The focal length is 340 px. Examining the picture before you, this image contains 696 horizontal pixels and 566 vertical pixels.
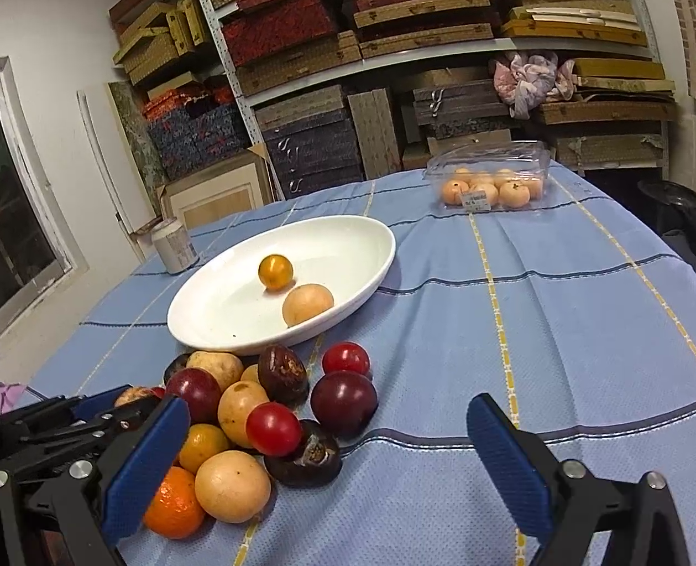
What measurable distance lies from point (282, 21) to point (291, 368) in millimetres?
1335

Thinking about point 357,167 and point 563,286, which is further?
point 357,167

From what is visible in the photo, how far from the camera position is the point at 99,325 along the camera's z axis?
448 millimetres

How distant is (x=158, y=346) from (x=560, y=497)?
1.331 ft

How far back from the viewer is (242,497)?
149 mm

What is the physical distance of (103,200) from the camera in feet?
4.163

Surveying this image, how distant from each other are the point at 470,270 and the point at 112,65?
2.012 metres

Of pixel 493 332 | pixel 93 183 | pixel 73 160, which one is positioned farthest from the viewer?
pixel 93 183

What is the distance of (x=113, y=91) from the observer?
1.233 m

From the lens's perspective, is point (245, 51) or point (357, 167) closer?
point (245, 51)

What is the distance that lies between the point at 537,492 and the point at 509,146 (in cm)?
48.1

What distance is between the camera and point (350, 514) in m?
0.150

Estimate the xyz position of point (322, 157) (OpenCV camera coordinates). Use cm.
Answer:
(-10.5, -54.8, 140.9)

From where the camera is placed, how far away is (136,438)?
7.3 cm

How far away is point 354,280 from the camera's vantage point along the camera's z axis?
350 mm

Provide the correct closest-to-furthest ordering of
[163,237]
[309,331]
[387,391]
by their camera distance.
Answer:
[387,391] < [309,331] < [163,237]

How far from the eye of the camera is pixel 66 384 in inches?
12.93

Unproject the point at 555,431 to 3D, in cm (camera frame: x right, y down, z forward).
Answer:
(12.3, 8.3, 15.7)

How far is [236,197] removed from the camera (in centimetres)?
143.4

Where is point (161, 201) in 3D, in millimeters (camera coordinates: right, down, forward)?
(-952, -433, 1527)

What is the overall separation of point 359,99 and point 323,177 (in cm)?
38.8

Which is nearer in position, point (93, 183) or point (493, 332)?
point (493, 332)

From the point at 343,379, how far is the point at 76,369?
417 millimetres
